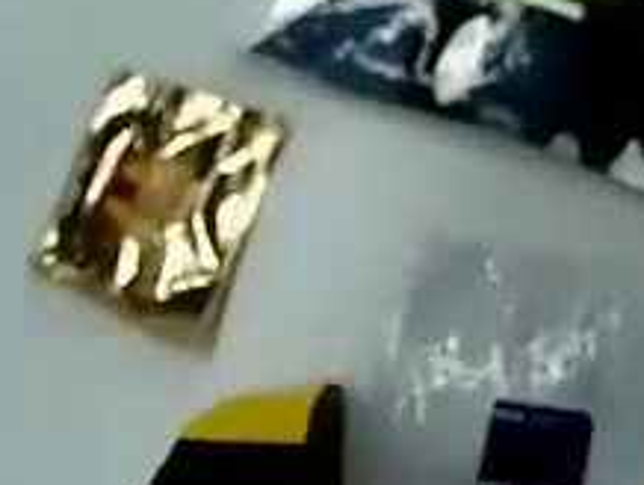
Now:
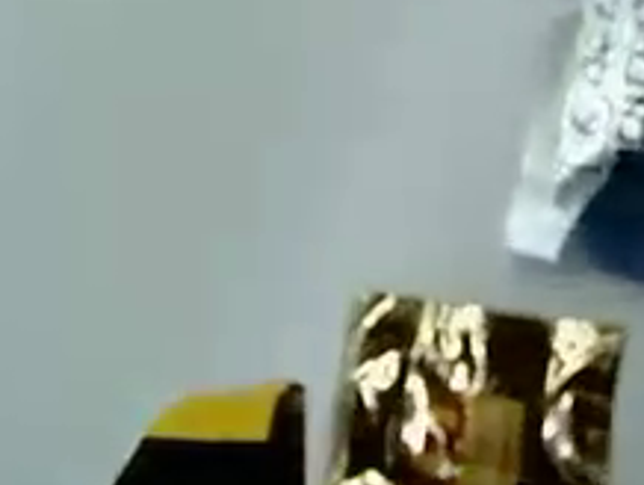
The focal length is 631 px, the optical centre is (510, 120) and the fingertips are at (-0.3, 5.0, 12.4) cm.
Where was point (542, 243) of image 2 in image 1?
[258, 47]
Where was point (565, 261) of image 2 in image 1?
[274, 64]
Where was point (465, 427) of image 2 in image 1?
[144, 182]
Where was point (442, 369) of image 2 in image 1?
[140, 134]
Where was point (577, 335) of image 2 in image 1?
[256, 121]
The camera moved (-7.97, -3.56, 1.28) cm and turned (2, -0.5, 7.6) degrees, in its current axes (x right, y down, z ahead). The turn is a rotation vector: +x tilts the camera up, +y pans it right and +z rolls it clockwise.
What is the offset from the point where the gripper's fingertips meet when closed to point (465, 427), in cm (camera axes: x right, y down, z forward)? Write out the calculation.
Match in image 1: (144, 182)
Lens distortion: too large to triangulate
Estimated depth ≈ 13.1 cm
Right of the camera ≈ -1.0 cm
Down from the camera ≈ 7.0 cm
From the fingertips = (right, down, depth) - fingertips = (-1.0, 7.0, 13.1) - (-0.3, 5.0, 12.4) = (-0.7, 2.0, 0.7) cm
Would closing now pinch that exact spot? no
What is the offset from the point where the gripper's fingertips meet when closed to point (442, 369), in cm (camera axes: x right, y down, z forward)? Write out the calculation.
Match in image 1: (140, 134)
Lens distortion: too large to triangulate
Estimated depth ≈ 13.8 cm
Right of the camera ≈ -1.6 cm
Down from the camera ≈ 5.8 cm
From the fingertips = (right, down, depth) - fingertips = (-1.6, 5.8, 13.8) - (-0.3, 5.0, 12.4) = (-1.3, 0.8, 1.4) cm
Would closing now pinch that exact spot? maybe
